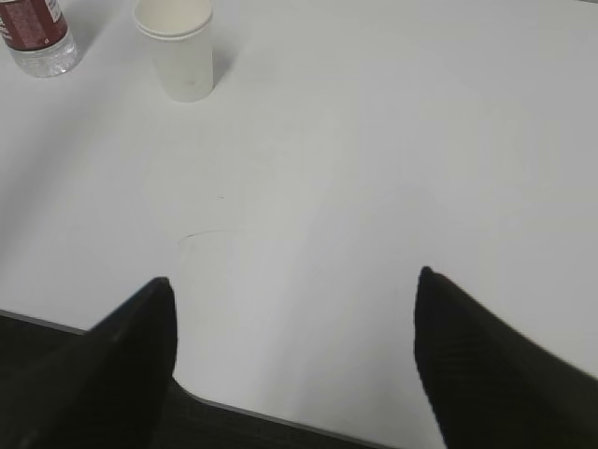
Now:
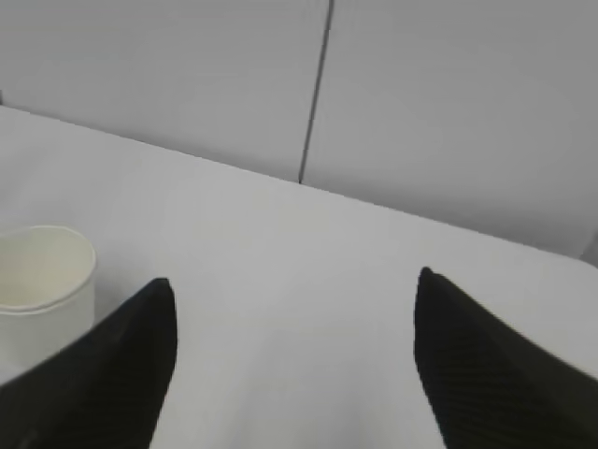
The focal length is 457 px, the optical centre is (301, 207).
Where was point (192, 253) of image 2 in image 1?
[269, 24]
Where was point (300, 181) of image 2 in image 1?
out of view
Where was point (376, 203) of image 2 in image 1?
out of view
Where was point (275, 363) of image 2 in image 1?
[341, 89]
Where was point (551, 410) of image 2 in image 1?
on the gripper
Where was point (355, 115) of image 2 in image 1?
out of view
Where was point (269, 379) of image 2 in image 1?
[338, 98]
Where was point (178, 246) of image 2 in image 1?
[258, 20]
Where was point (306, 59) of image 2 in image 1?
out of view
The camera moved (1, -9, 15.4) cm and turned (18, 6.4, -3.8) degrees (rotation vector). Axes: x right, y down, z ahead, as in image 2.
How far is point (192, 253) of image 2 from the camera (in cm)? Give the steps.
Match in image 1: (269, 24)
Lens distortion: small
With the camera's turn undone = (269, 24) rotated by (-18, -6.4, 3.8) degrees = (228, 172)
Shift in y = 172 - 253 = -81 px
Pixels from centre = 172 - 207 = -35 px
Depth = (focal length * move down - pixels from centre * move ahead) / shift = (457 * (-9) - (-35) * 15.4) / (-81) = (-4113 - (-539)) / (-81) = -3574 / (-81) = 44.1 cm
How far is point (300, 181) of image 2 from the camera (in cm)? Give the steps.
Match in image 1: out of view, so can't triangulate
Estimated depth ≈ 61.7 cm
